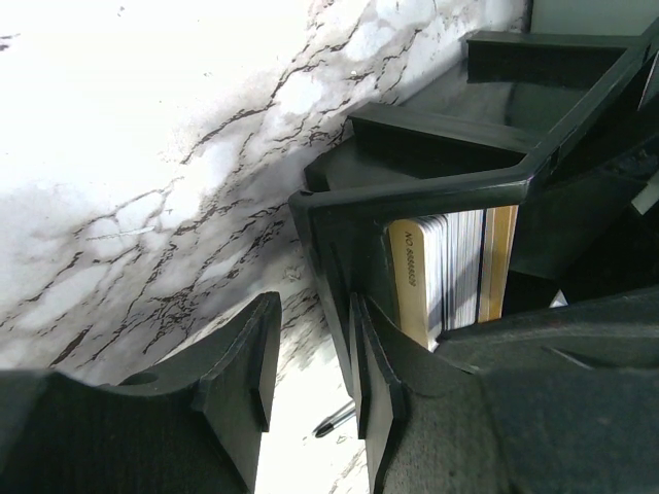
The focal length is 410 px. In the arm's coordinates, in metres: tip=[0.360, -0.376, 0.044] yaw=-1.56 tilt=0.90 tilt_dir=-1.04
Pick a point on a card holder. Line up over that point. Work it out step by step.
Card holder: pixel (481, 139)
Where the gripper would land: (314, 303)
Gap right in the picture ~ 0.044 m
Gap up in the picture ~ 0.058 m
Picture right, in the arm's axes = (cos(yaw), sin(yaw)) = (cos(-1.56), sin(-1.56)) = (0.011, -1.000)
Picture up, in the arm's axes = (-sin(yaw), cos(yaw)) = (1.000, 0.011)
Move = gap right * picture right + gap up * picture up = 0.044 * (0.011, -1.000) + 0.058 * (1.000, 0.011) = (0.058, -0.043) m
Target = tip + move = (0.360, -0.376) + (0.058, -0.043) = (0.418, -0.419) m
Distance to move = sqrt(0.058**2 + (-0.043)**2) = 0.072 m
Already lined up (within 0.02 m)? 0.072 >= 0.02, so no
